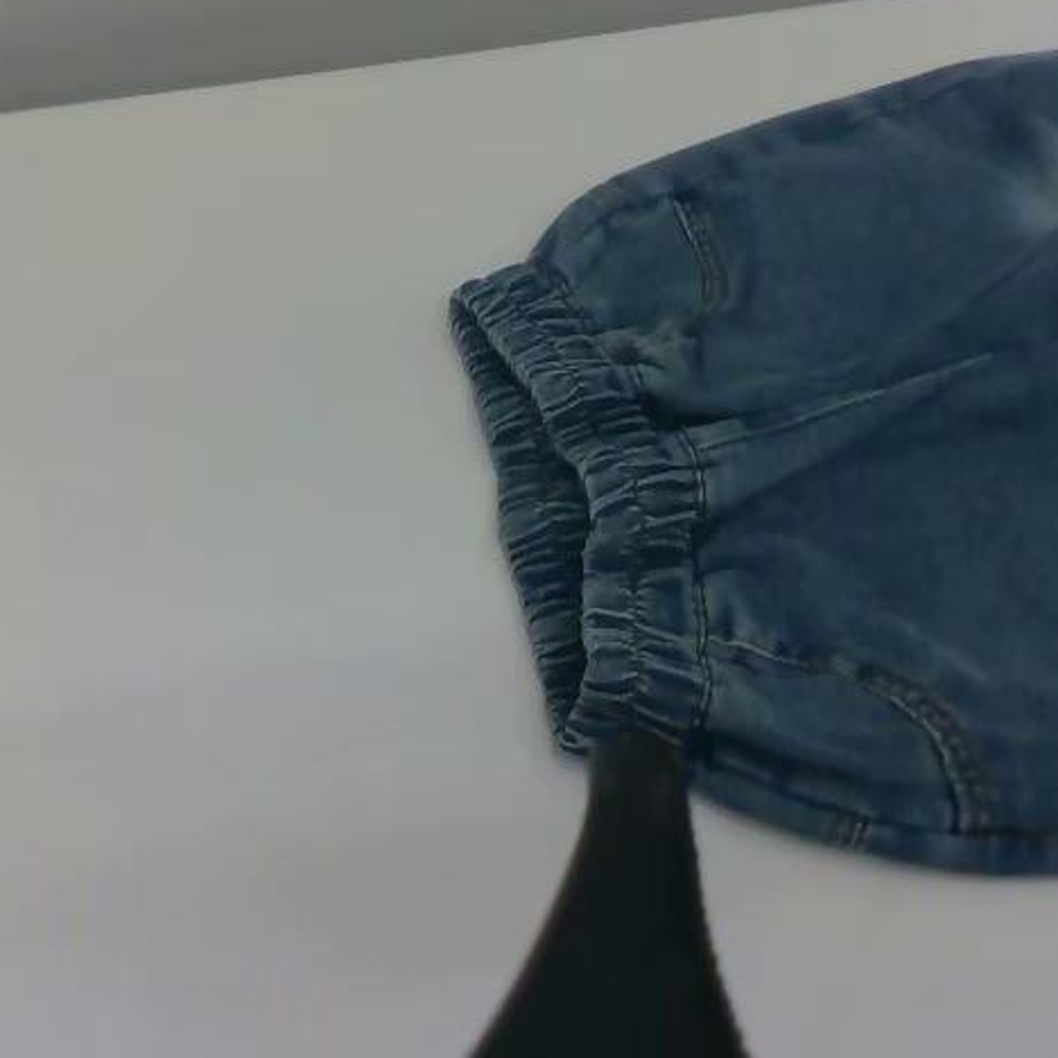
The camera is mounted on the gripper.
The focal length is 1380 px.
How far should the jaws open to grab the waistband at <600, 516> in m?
about 0.077 m

